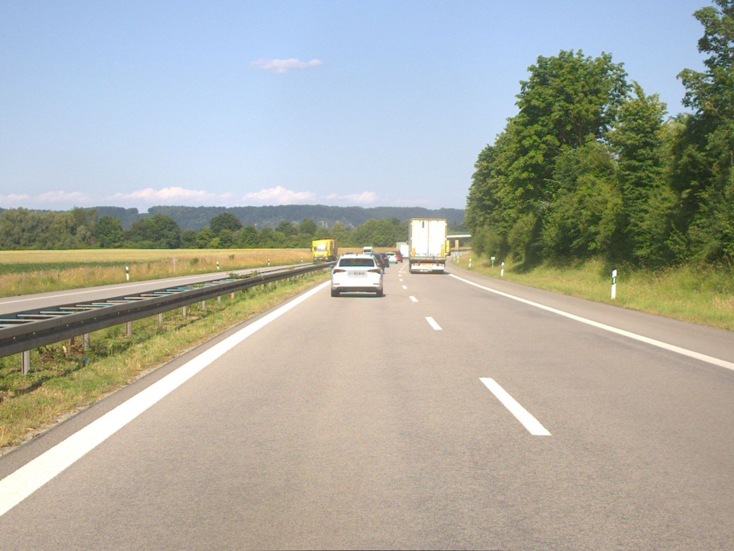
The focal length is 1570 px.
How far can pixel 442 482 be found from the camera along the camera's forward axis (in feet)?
34.3

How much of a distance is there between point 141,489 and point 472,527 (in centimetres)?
238

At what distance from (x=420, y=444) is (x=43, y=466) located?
10.0ft

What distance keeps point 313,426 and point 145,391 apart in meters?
3.73

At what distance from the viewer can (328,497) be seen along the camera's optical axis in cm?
983

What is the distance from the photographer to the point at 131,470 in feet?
35.8

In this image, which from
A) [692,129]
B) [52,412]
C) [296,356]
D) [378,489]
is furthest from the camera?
[692,129]

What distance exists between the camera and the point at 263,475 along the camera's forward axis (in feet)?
35.5

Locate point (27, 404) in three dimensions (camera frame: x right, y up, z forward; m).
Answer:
(-3.21, -1.21, 14.92)

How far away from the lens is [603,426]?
1390 cm

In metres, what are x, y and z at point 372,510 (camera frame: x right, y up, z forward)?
(0.03, -1.39, 9.38)

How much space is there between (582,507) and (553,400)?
675 cm

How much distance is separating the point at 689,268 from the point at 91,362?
140 feet

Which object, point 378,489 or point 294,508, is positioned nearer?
point 294,508

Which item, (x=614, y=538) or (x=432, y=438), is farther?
(x=432, y=438)

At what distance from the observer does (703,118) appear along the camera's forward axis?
55.7 metres

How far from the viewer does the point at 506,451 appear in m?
12.0

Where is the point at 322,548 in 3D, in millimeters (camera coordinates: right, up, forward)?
(-231, -1401, 8152)

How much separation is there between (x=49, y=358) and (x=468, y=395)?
6.25m

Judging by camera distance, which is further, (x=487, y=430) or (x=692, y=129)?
(x=692, y=129)

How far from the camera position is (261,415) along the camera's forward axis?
14.6 metres

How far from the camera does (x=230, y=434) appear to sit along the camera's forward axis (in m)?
13.0

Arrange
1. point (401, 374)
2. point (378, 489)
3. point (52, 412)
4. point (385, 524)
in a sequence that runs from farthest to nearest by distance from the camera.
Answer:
point (401, 374) > point (52, 412) > point (378, 489) > point (385, 524)
